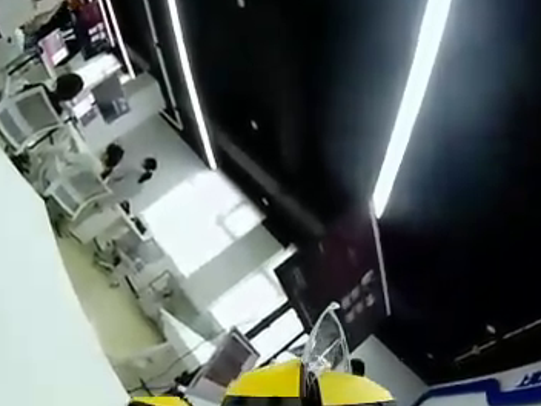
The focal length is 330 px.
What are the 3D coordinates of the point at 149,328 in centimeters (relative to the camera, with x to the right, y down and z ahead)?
(-184.4, 183.4, 438.2)

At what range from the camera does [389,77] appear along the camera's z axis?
205.6 centimetres

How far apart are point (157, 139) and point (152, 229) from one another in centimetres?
205.4

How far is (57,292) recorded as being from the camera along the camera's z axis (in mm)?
700

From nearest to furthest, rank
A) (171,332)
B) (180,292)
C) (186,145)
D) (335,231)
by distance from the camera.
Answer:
(335,231)
(171,332)
(180,292)
(186,145)

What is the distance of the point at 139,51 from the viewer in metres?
5.84

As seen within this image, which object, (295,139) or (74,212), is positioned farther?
(295,139)

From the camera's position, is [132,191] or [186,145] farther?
[186,145]

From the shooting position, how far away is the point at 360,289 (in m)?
1.01

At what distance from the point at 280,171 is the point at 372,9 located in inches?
104.66

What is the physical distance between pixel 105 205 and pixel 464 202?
3.66 meters

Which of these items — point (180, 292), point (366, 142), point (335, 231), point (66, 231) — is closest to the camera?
point (335, 231)

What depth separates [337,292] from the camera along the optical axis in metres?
0.95

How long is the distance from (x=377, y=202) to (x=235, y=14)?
2284mm

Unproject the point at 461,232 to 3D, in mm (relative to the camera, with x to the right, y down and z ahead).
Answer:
(1581, 245, 2364)

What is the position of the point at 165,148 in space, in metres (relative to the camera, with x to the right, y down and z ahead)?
(-2.145, -1.099, 6.304)

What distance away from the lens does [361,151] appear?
9.128 ft

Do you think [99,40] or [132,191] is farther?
[132,191]

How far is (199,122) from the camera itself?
5078 millimetres

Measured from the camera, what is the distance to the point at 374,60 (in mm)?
2067

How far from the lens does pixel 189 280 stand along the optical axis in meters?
5.02

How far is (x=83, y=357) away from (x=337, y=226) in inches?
28.63

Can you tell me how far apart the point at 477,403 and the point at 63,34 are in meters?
5.28
